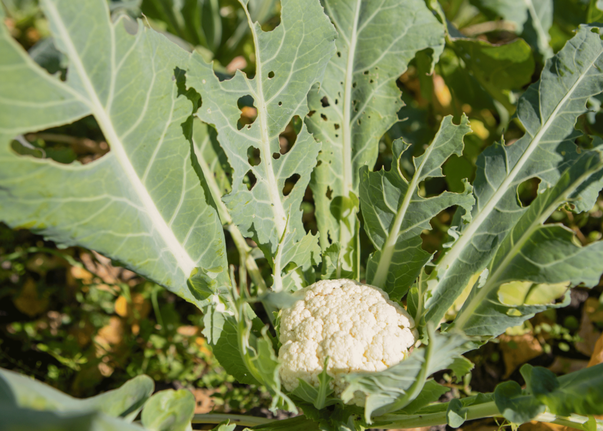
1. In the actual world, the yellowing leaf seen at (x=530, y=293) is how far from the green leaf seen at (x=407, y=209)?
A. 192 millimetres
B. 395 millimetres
A
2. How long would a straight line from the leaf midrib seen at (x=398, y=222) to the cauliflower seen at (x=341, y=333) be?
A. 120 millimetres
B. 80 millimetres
A
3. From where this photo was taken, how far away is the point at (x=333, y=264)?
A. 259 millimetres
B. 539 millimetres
B
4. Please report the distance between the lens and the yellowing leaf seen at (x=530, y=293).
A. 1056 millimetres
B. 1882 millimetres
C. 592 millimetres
C
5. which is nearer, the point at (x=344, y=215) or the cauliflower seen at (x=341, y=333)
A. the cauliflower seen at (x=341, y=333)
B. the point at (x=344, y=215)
A
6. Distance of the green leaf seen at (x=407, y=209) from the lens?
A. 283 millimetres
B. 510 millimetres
B
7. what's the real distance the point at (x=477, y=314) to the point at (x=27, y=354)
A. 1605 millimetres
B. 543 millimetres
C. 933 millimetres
B
